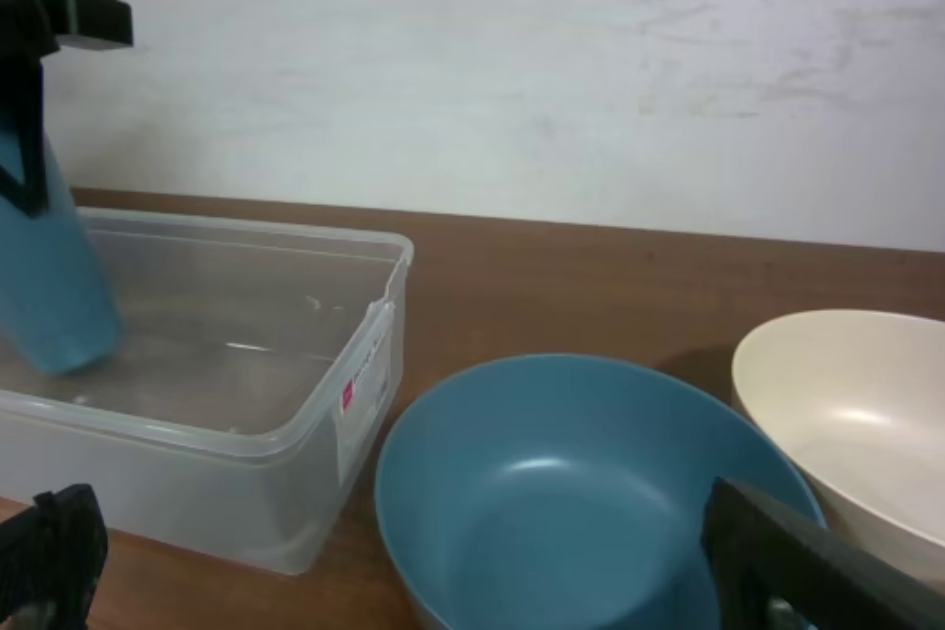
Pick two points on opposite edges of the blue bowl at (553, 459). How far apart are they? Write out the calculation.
Actual size: about 16.5 cm
Edges: (376, 492), (810, 492)
Size in pixels = 810 - 376 = 434 px
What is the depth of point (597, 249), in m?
0.56
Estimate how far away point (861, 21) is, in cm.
45.4
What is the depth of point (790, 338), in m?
0.32
